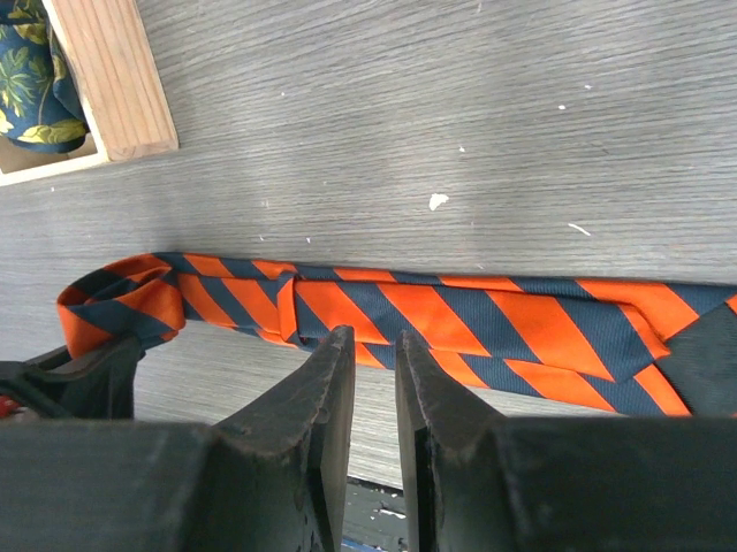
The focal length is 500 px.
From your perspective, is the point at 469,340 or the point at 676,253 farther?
the point at 469,340

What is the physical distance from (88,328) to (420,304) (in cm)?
19.0

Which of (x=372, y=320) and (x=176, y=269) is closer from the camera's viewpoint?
(x=372, y=320)

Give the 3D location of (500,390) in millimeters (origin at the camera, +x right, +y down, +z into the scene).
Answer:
(68, 59, 252)

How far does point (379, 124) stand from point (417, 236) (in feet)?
0.185

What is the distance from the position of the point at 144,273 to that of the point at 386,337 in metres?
0.172

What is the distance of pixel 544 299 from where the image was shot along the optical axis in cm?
22.2

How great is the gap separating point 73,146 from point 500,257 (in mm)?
244

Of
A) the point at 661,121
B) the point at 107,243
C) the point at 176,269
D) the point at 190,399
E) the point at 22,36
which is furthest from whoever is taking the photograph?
the point at 190,399

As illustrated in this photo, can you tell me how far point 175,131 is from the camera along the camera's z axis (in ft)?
0.985

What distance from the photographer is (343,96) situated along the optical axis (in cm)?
24.0

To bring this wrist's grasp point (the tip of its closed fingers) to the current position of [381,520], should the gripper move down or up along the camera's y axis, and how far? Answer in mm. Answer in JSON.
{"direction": "down", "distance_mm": 151}

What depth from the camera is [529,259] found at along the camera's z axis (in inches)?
8.81

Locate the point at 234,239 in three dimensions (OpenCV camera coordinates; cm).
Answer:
(-8.3, -2.2, 31.2)

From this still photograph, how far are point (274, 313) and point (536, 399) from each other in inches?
6.08

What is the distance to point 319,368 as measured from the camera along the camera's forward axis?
0.110 meters

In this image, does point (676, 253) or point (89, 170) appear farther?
point (89, 170)

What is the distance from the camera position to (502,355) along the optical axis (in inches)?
9.31

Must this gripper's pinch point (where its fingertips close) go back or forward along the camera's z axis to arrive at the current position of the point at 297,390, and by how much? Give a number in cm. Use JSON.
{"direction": "back", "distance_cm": 5.2}

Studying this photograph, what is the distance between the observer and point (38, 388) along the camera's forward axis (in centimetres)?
21.1

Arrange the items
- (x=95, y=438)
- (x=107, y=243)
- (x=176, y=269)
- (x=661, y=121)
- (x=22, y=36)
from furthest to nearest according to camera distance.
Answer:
(x=107, y=243), (x=176, y=269), (x=22, y=36), (x=661, y=121), (x=95, y=438)

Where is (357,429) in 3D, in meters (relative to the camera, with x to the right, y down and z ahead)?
(-0.007, 0.100, 0.322)

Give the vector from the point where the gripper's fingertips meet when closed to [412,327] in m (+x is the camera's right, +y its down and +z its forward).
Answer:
(0.022, 0.007, 0.108)

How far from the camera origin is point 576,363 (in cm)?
21.9

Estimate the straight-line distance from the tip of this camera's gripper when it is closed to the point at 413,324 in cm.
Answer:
10.9

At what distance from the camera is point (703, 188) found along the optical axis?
181mm
